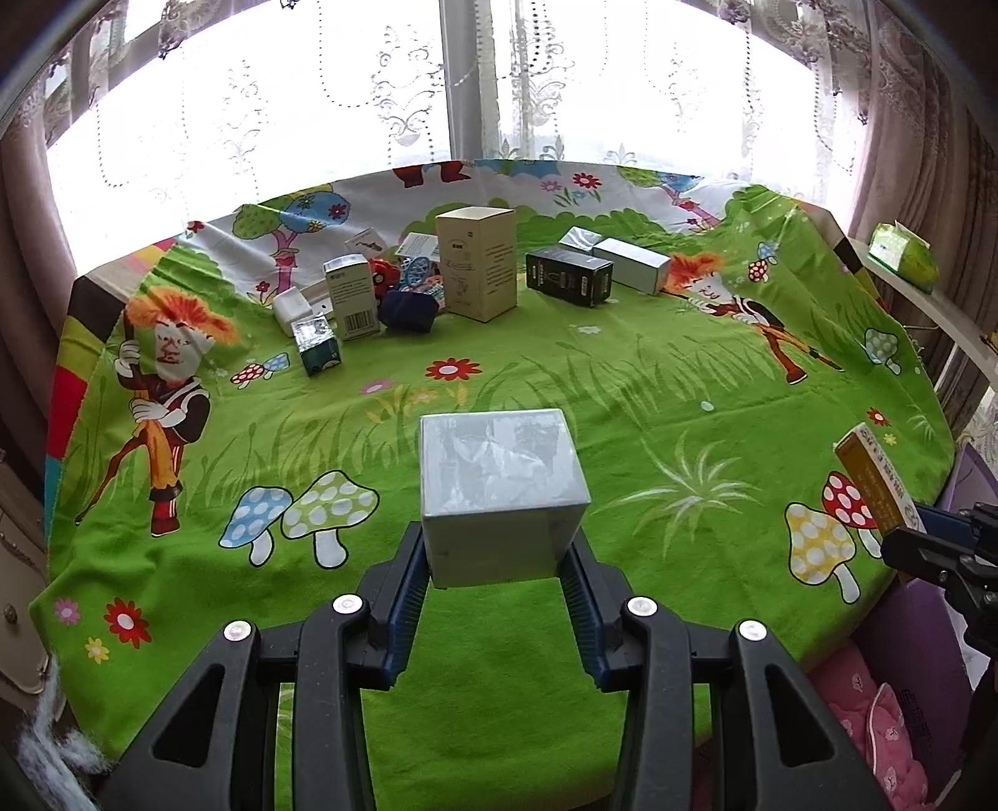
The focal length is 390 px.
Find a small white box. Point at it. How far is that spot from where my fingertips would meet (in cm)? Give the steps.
Where the fingertips would meet: pixel (491, 531), depth ≈ 13.1 cm
Small white box: pixel (504, 494), depth ≈ 8.7 cm
Forward = object depth − fingertip depth = 8.7 − 13.1 = -4.4 cm
Right of the fingertips ≈ 0.3 cm
Down from the fingertips ≈ -2.0 cm
Straight-line distance = √(forward² + right² + down²) = √((-4.4)² + 0.3² + (-2.0)²) = 4.8 cm
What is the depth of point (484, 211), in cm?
29.5
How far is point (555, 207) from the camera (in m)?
0.47
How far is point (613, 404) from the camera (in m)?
0.25
